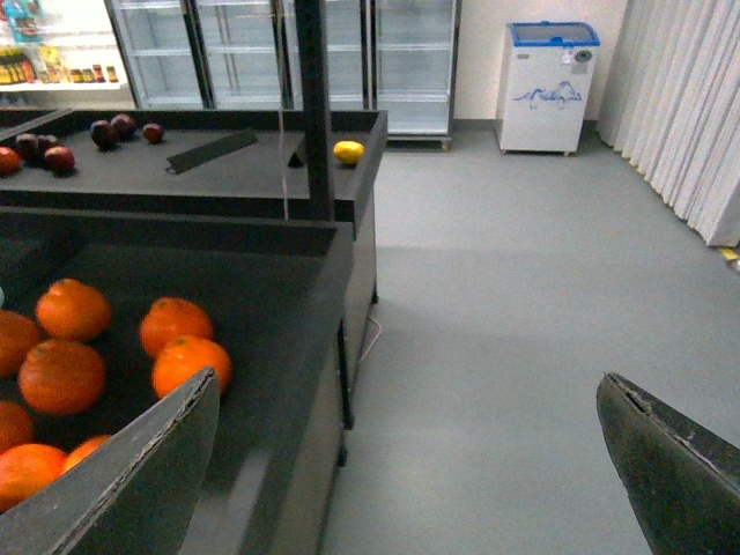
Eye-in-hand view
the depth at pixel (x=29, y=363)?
584 millimetres
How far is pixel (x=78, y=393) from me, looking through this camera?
589 millimetres
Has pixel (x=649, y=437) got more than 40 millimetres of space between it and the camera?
yes
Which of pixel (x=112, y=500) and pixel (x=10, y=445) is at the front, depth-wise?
pixel (x=112, y=500)
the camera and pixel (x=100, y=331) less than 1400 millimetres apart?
yes
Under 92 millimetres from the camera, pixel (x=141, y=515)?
yes
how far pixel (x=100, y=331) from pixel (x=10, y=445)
225 millimetres
